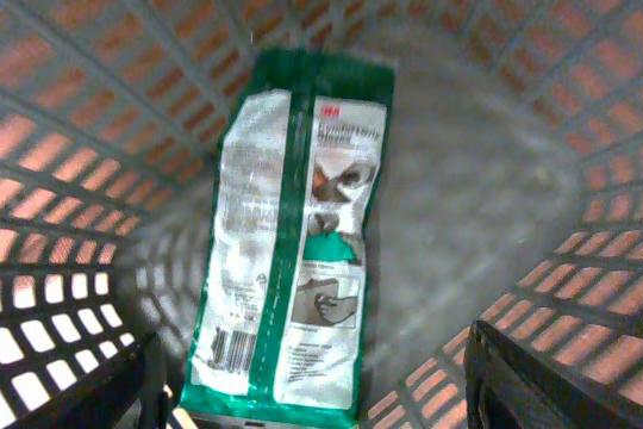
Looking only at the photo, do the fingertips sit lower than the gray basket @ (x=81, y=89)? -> Yes.
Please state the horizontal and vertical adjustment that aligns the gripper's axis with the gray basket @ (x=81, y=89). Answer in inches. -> 4.4 in left and 1.7 in up.
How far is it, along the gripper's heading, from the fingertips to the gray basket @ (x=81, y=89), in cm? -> 13.1 cm.
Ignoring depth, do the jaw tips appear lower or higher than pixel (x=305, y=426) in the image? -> Higher.
